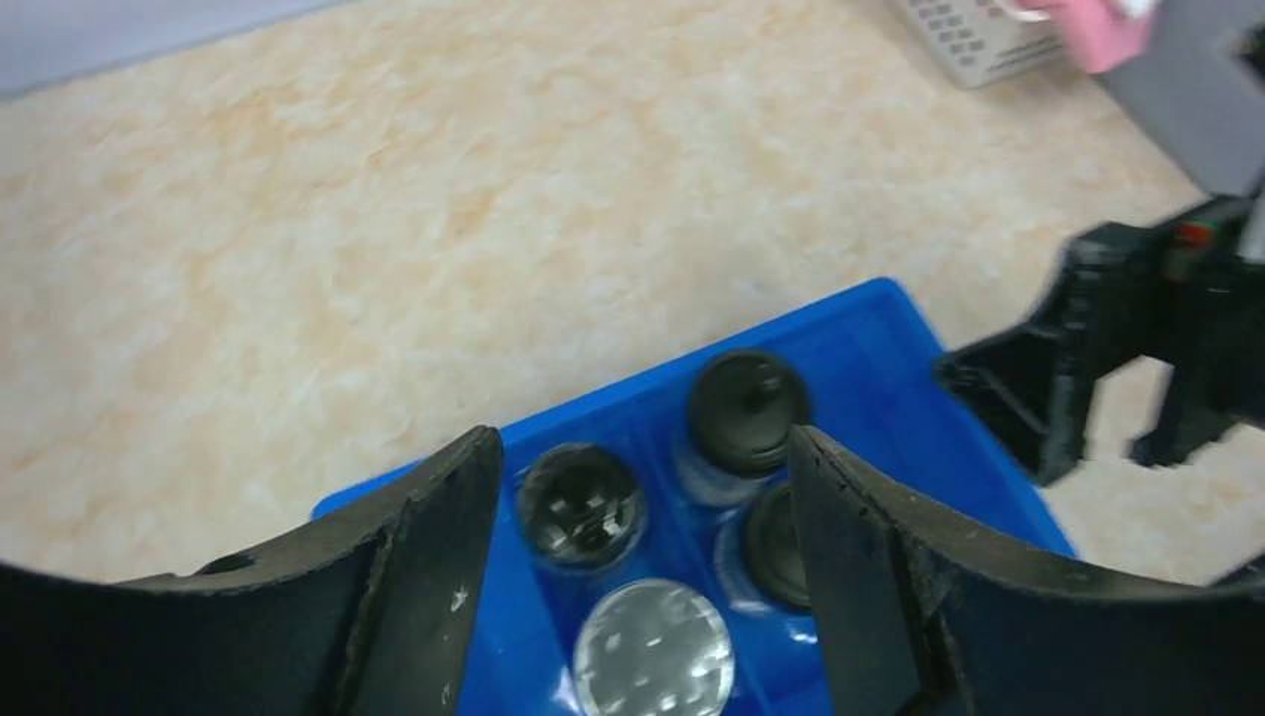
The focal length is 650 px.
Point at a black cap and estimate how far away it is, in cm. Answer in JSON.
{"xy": [749, 399], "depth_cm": 31.3}
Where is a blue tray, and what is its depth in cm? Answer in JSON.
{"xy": [858, 342], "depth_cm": 42.1}
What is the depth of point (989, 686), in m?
0.065
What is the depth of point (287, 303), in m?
0.450
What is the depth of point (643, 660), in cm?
24.4
